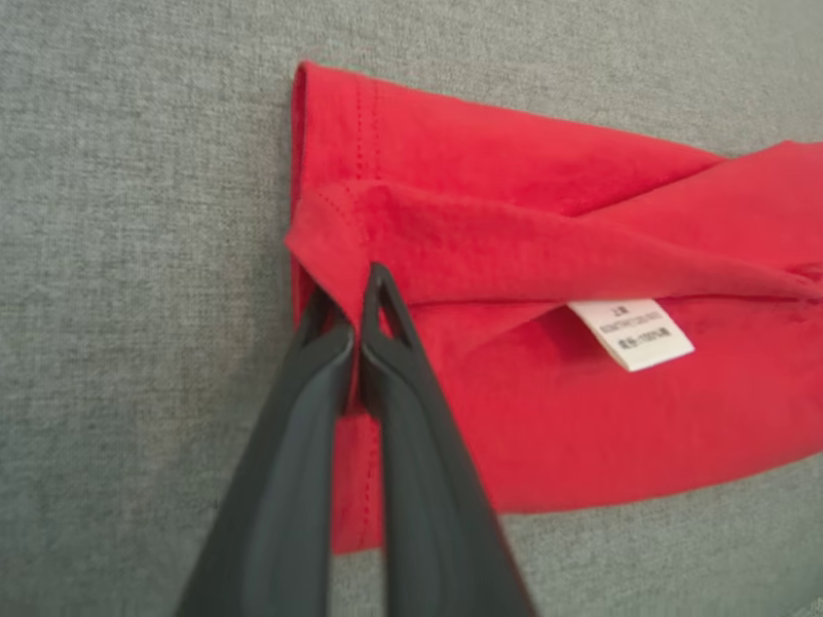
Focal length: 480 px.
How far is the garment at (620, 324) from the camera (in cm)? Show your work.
Actual size: about 12.3 cm
Endpoints: (601, 504), (640, 137)
Size in pixels = sqrt((640 - 601)^2 + (504 - 137)^2) = 369 px
Distance from the camera = focal length * actual size / size in pixels = 480 * 12.3 / 369 = 16.0 cm
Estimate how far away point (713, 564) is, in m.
0.156
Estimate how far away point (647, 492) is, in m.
0.146
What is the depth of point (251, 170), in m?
0.117
